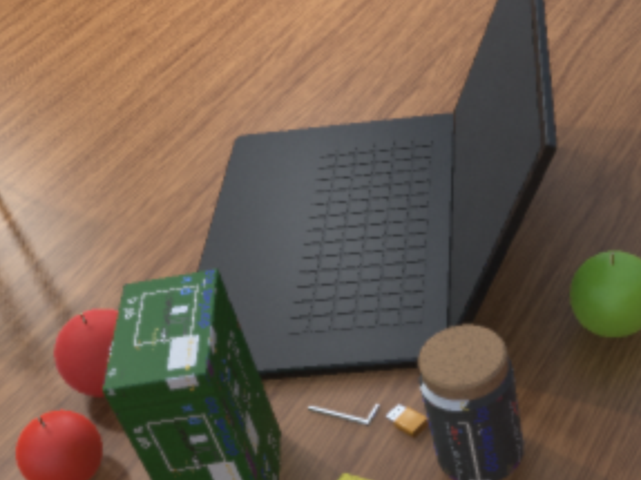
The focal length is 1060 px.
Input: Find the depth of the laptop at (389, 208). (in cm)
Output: 97.6 cm
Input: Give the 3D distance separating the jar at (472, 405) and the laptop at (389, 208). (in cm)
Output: 33.4 cm
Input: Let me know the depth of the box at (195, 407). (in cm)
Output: 65.3 cm
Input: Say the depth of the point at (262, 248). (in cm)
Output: 97.1 cm
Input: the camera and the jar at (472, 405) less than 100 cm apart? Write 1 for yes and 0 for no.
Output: 1
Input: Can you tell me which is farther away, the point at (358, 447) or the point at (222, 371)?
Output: The point at (358, 447)
